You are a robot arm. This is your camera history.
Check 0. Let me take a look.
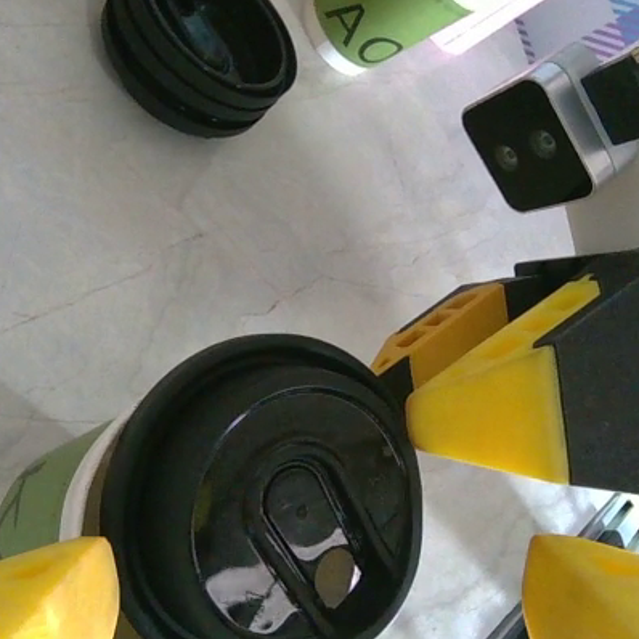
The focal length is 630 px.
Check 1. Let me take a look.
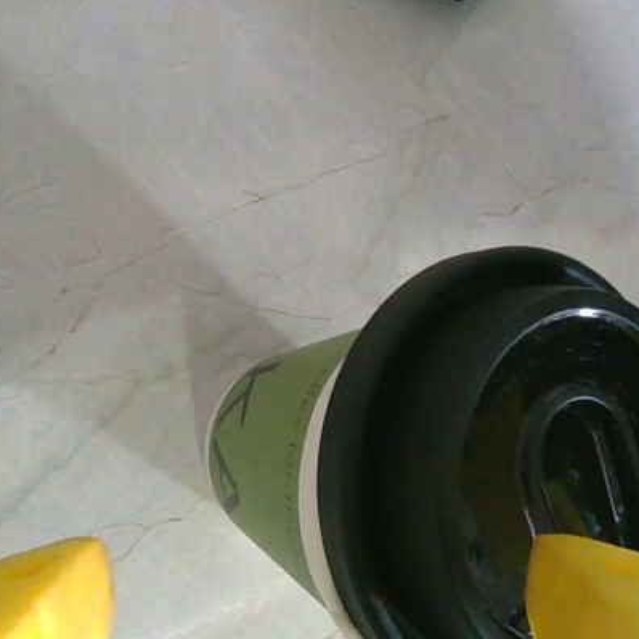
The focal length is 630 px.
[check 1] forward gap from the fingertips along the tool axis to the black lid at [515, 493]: 2.0cm.
